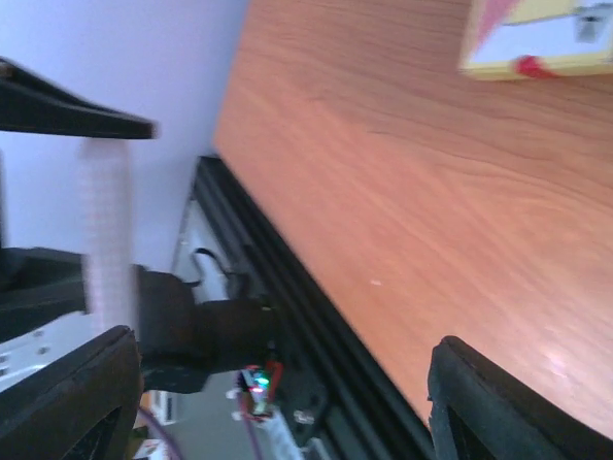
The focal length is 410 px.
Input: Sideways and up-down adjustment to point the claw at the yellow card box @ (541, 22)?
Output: right 10.4 cm and up 7.1 cm
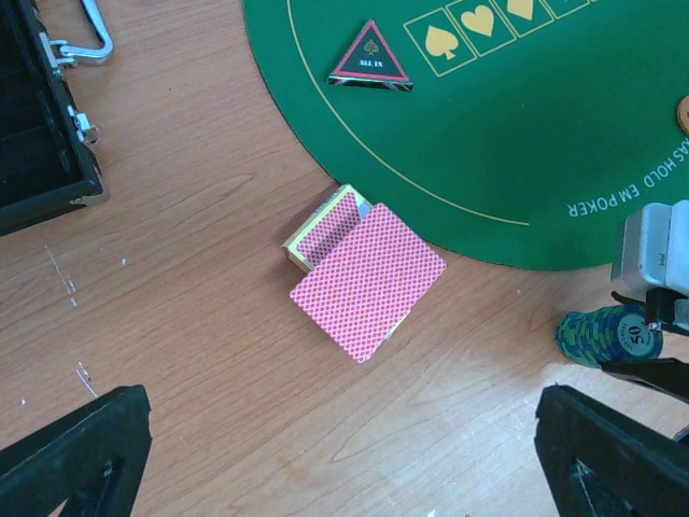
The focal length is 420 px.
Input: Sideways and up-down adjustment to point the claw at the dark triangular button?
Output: right 2.0 cm and up 7.3 cm
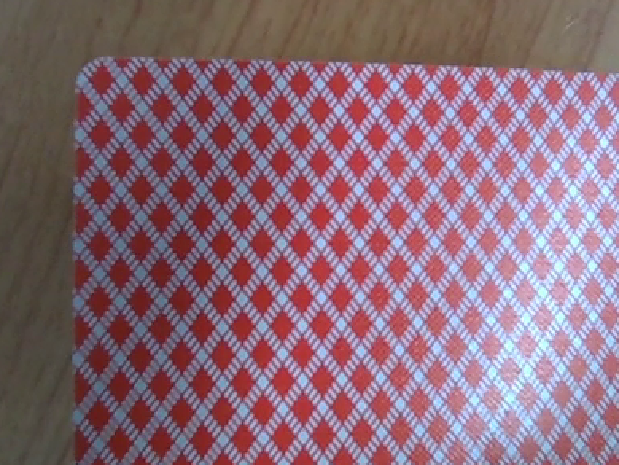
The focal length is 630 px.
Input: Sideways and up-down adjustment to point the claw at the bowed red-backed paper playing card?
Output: left 0.3 cm and up 3.3 cm
